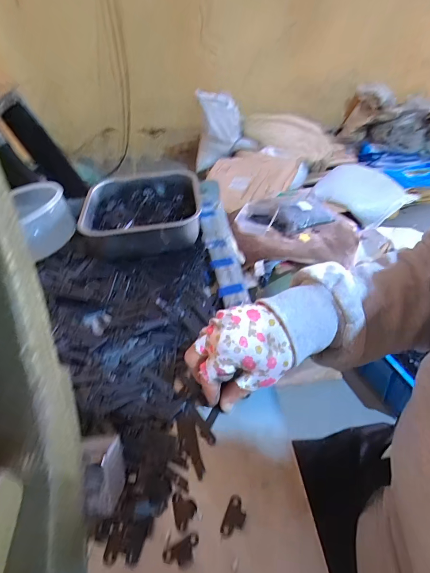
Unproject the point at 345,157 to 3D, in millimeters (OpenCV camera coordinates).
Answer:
(867, -861, 2302)

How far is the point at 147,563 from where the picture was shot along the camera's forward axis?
262 mm

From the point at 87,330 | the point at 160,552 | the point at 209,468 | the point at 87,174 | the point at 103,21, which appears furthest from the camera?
the point at 103,21

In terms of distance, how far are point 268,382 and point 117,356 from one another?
0.18 m

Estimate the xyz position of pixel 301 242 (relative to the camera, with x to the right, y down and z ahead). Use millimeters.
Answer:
(250, -129, 1001)

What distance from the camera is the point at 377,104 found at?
241.8 cm

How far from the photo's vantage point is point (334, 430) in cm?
53.1

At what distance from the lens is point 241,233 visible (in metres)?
1.02

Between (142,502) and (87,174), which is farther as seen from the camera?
(87,174)

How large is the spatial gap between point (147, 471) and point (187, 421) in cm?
5.6

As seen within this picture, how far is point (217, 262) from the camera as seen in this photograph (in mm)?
480

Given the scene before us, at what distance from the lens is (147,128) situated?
2.66 m

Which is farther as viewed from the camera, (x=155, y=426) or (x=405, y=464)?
(x=155, y=426)

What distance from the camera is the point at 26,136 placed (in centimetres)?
153.7

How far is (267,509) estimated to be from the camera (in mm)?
281

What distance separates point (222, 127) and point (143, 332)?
7.205 feet

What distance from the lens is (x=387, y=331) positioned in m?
0.33

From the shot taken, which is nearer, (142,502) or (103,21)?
(142,502)

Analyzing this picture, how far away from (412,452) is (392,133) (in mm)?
2760

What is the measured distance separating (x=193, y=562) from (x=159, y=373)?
6.55 inches

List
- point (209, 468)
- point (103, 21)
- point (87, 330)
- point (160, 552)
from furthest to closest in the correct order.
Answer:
point (103, 21) → point (87, 330) → point (209, 468) → point (160, 552)

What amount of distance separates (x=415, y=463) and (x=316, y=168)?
2137mm

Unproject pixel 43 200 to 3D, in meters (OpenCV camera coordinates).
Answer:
(-0.310, -0.156, 0.626)
